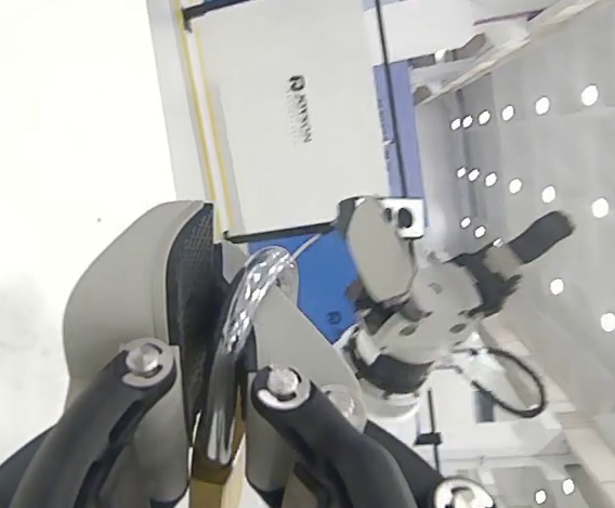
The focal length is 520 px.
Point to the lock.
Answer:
(210, 485)

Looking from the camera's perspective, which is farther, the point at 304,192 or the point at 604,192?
the point at 604,192

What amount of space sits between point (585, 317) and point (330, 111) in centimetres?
443.3

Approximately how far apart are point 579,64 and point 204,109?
424.5 centimetres

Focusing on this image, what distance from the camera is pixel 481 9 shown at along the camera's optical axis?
5.323m

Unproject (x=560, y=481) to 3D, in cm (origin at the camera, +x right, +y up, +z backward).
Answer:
(264.2, -238.8, -575.8)

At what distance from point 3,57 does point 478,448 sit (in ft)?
20.692

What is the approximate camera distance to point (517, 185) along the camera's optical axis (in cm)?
680.8

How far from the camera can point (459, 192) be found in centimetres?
702.6

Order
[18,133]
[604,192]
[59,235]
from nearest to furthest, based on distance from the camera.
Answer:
[18,133]
[59,235]
[604,192]

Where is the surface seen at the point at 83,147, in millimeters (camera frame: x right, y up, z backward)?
(-212, 102, -468)

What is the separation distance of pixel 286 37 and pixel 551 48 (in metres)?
4.007

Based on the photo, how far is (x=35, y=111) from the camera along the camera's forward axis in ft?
1.286

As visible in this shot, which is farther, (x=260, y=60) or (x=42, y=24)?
(x=260, y=60)

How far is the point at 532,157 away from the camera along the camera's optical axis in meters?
6.514

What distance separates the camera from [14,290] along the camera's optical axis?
346mm

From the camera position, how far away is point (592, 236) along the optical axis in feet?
19.263

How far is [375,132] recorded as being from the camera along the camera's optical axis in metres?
3.193
